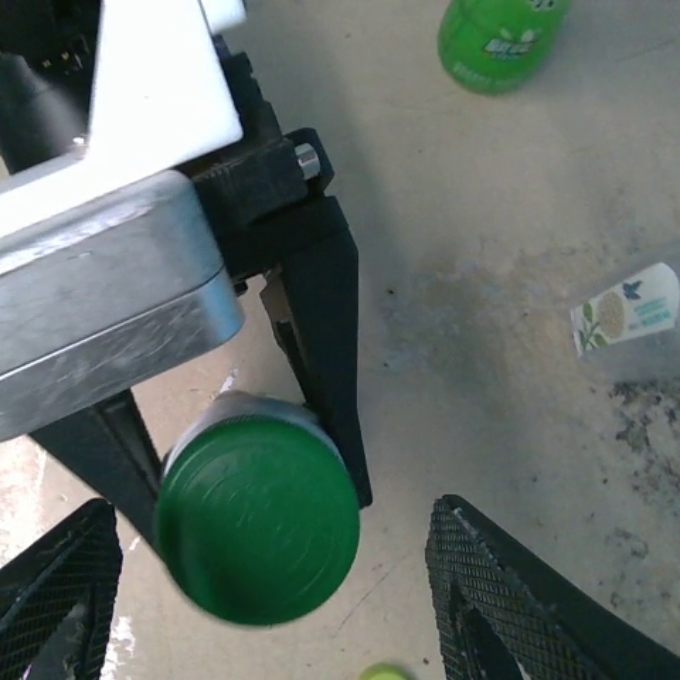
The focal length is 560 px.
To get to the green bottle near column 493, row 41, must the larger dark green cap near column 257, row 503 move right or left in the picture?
right
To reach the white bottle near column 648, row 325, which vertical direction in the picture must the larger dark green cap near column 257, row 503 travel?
up
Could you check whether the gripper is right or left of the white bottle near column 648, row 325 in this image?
left
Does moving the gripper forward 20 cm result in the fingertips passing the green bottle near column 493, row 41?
No
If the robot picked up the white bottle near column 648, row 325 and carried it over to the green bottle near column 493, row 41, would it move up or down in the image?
up
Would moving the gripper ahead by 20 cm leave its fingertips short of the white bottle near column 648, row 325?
No
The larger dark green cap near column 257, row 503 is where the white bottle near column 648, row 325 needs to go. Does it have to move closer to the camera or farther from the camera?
closer
